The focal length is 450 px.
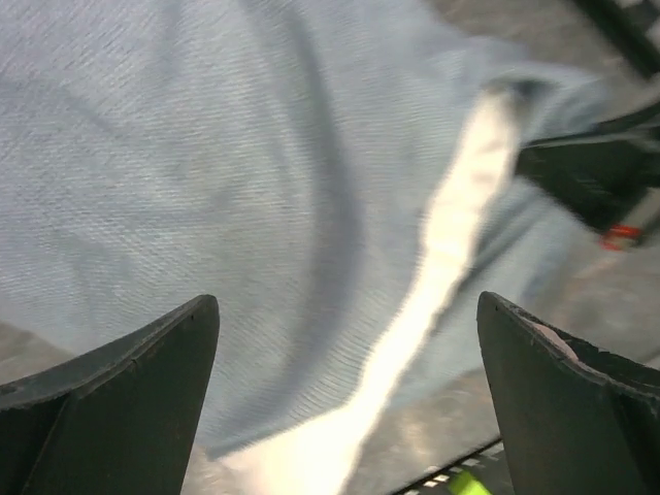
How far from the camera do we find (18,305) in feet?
0.700

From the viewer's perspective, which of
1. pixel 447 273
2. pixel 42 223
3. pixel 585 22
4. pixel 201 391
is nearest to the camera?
pixel 201 391

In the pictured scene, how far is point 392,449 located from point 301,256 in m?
0.285

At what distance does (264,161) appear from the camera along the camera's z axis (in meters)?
0.221

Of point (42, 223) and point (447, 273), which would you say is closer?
point (42, 223)

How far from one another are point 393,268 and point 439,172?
0.059 metres

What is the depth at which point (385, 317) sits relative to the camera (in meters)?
0.228

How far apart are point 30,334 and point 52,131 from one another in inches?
9.60

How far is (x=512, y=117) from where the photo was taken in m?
0.269

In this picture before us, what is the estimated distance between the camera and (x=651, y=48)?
0.459 metres

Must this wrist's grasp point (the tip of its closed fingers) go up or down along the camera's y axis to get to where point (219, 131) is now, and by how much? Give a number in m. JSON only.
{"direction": "up", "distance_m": 0.075}

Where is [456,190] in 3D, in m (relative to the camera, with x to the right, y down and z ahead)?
(0.071, -0.032, 0.247)

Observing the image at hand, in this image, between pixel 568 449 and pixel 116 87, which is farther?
pixel 116 87

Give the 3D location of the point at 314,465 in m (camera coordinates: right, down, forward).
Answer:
(-0.008, 0.112, 0.227)

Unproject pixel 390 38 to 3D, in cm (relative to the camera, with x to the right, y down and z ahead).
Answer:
(3.2, -11.0, 23.4)

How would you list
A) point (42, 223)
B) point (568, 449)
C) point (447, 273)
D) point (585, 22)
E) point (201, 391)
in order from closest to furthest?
point (568, 449) < point (201, 391) < point (42, 223) < point (447, 273) < point (585, 22)

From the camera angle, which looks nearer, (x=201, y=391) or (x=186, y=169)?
(x=201, y=391)

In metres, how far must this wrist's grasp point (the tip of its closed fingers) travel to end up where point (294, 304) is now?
0.073

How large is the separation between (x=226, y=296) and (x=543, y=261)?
14.59 inches

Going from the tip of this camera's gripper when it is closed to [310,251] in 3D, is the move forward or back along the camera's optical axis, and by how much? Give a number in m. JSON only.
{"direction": "forward", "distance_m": 0.074}

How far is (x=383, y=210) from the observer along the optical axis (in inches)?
9.23

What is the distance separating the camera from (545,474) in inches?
3.75

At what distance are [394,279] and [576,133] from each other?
15.4 centimetres

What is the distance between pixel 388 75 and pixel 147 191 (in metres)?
0.133

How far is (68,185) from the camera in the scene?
206 mm

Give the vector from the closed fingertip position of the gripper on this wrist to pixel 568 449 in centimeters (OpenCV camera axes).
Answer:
(4.1, 2.1, -6.5)

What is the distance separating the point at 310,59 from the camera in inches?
8.99
